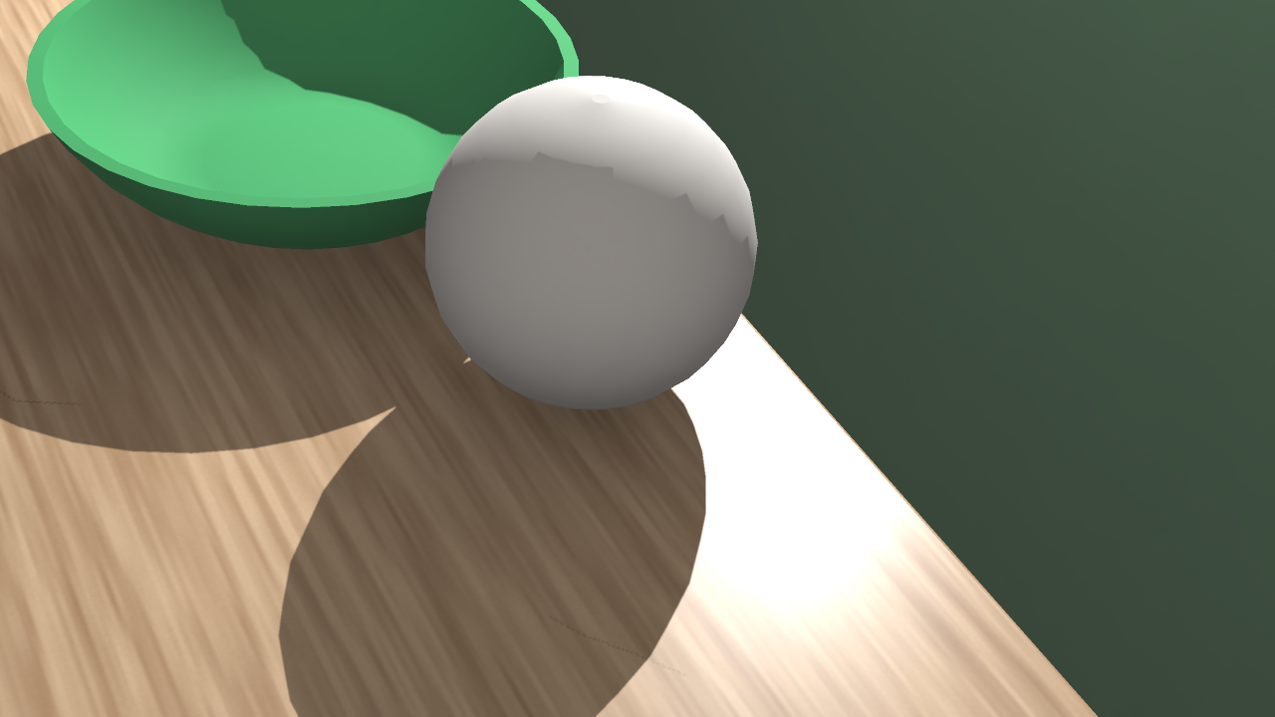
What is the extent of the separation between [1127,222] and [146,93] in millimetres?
416

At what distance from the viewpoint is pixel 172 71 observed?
389 mm

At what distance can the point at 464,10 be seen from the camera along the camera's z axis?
0.40m

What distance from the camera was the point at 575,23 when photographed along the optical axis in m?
1.09

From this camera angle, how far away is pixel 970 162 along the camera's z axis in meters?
0.77

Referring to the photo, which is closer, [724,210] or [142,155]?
[724,210]

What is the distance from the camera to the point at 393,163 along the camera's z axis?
0.38 metres

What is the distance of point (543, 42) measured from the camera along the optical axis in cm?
38.1

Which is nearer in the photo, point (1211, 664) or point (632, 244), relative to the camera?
point (632, 244)

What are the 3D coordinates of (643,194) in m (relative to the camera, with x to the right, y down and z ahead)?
(0.001, -0.026, 0.291)

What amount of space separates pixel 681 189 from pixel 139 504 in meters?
0.10

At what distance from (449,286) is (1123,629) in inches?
20.21

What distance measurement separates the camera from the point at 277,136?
15.08 inches

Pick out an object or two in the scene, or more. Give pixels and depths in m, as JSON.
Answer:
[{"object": "ball", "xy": [591, 243], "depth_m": 0.288}]

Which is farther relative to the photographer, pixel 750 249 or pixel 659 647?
pixel 750 249

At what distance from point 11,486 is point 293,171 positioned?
0.324 ft

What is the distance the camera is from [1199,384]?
2.201 ft

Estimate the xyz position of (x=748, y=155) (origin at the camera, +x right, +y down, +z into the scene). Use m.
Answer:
(0.056, -0.103, 0.938)
